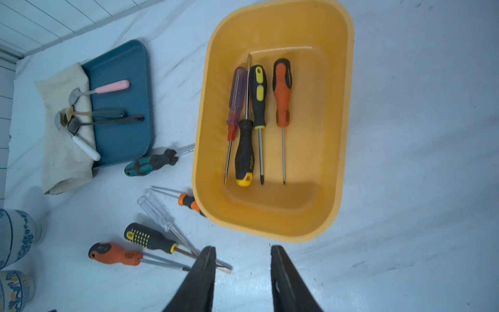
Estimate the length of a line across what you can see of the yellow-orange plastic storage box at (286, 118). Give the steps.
Actual span ≈ 16.4 cm
Edge pixels: (199, 111), (347, 124)
Span in the image = √((347 - 199)² + (124 - 111)²) = 149 px
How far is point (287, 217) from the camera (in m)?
0.224
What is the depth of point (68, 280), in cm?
36.7
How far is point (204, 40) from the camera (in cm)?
30.5
